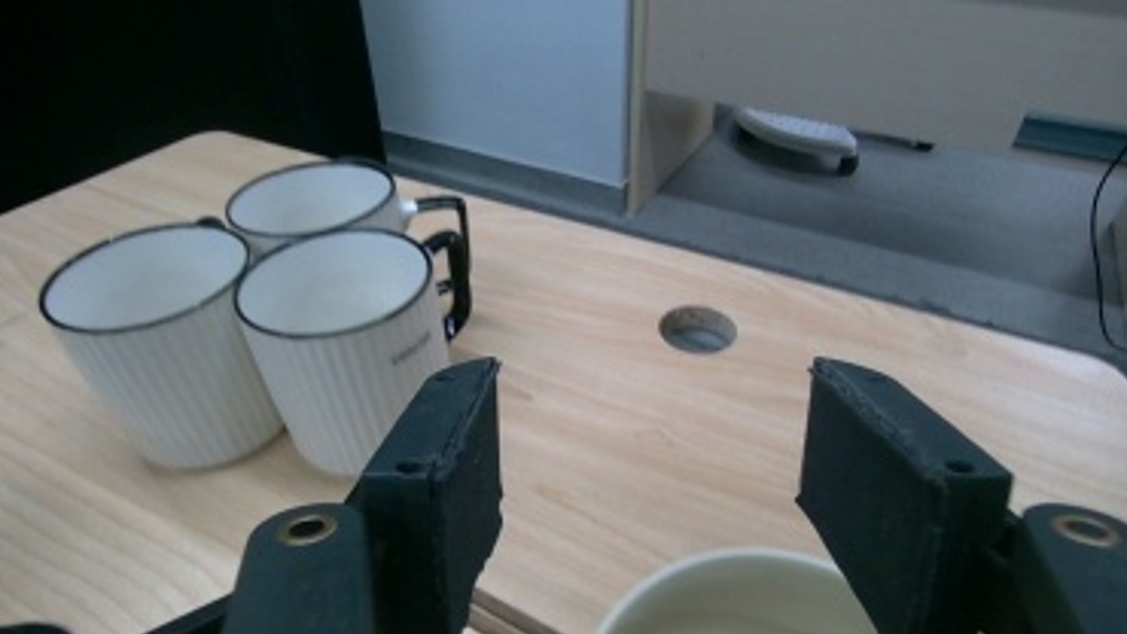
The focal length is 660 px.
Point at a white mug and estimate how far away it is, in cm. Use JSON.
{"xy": [135, 300], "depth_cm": 33.2}
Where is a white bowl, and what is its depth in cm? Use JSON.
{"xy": [753, 611], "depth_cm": 23.3}
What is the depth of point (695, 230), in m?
1.686
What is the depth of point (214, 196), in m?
0.556
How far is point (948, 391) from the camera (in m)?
0.383
